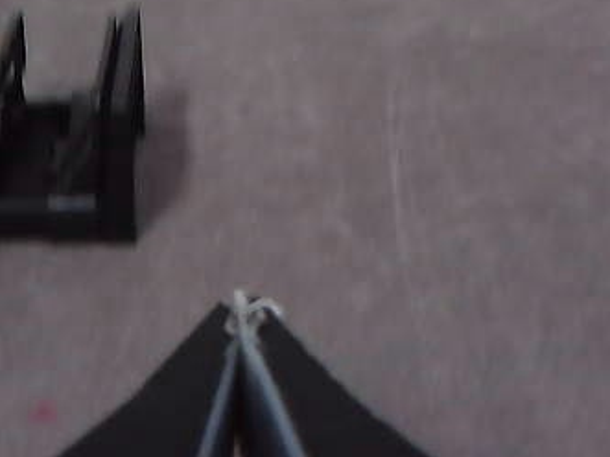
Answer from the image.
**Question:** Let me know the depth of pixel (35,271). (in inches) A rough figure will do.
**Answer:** 15

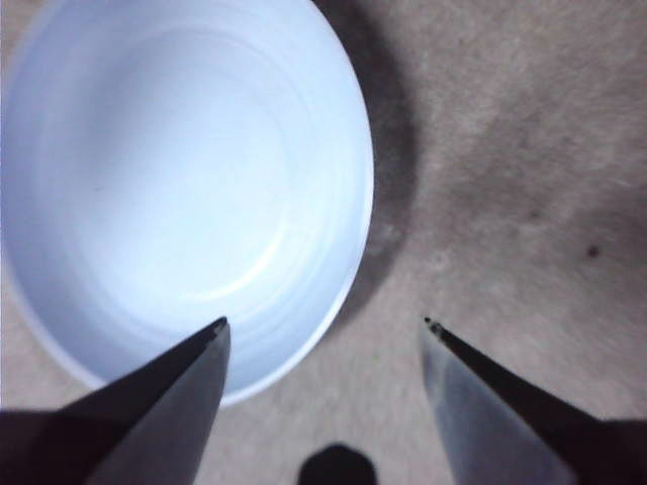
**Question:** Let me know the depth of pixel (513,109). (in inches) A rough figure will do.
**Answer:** 7

